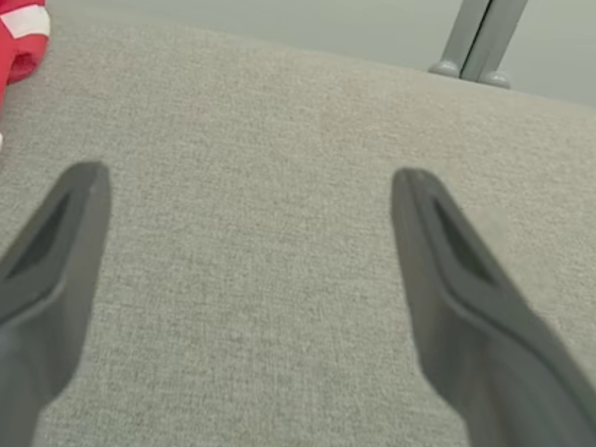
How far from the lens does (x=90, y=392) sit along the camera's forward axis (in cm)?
23.4

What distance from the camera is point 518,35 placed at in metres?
0.877

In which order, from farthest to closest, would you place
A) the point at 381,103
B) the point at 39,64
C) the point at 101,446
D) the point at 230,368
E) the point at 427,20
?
the point at 427,20 > the point at 381,103 > the point at 39,64 > the point at 230,368 > the point at 101,446

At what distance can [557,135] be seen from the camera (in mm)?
476

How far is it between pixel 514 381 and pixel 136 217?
0.796ft

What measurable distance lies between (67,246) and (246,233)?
0.223 metres

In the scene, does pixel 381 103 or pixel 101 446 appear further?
pixel 381 103

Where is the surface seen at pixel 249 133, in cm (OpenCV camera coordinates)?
(-2.6, -4.8, 37.4)

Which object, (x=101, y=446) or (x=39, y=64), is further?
(x=39, y=64)

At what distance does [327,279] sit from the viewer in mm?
300

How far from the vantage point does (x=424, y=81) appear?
49.7 cm

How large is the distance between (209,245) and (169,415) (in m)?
0.082

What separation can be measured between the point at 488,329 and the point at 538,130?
42.1 centimetres

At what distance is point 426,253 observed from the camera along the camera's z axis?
0.092 m

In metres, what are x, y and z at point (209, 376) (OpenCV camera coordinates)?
(-0.031, 0.053, 0.250)

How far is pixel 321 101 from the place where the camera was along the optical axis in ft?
1.403

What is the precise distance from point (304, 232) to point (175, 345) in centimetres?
8.8

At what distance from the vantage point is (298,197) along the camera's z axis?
33.9 centimetres

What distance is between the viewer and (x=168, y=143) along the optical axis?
34.9 centimetres

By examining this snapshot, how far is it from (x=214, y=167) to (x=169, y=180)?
26 millimetres

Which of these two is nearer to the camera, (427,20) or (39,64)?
(39,64)

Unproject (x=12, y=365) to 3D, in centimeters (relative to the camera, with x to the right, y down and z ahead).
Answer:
(-3.0, 1.5, 7.2)

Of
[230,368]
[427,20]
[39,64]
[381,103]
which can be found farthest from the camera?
[427,20]
